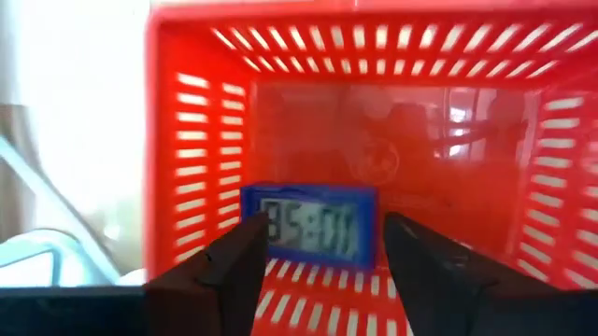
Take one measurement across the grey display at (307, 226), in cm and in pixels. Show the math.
Actual size ~ 2.3 cm
Edge pixels: (306, 251), (310, 202)
Apparent size = sqrt((310 - 306)**2 + (251 - 202)**2) = 49 px
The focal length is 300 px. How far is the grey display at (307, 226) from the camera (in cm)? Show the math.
Depth = focal length * actual size / apparent size = 300 * 2.3 / 49 = 14.1 cm
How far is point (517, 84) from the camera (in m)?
0.121
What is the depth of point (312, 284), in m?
0.132
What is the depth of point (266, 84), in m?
0.147
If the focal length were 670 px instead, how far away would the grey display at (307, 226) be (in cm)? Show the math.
Depth = focal length * actual size / apparent size = 670 * 2.3 / 49 = 31.4 cm
